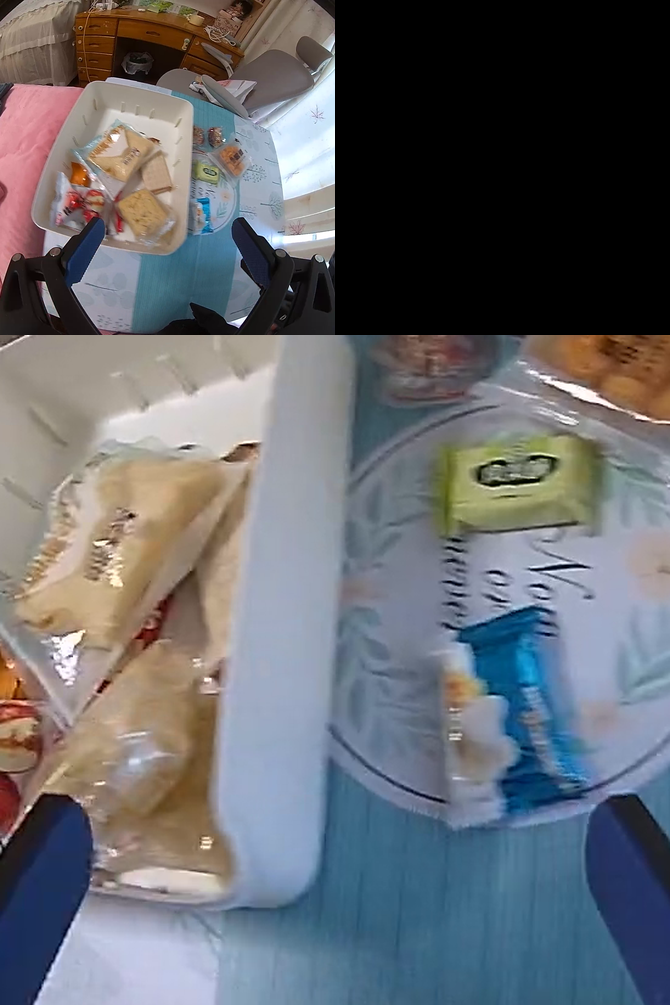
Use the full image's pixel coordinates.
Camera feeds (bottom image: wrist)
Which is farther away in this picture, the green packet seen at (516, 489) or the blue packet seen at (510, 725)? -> The green packet is deeper.
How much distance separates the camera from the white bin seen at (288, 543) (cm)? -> Roughly 28.6 centimetres.
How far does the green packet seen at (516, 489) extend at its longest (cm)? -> I'd put the green packet seen at (516, 489) at 7.3 centimetres.
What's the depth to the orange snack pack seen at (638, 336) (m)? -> 0.282 metres.
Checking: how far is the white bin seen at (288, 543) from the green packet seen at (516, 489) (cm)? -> Straight line: 10.0 centimetres.
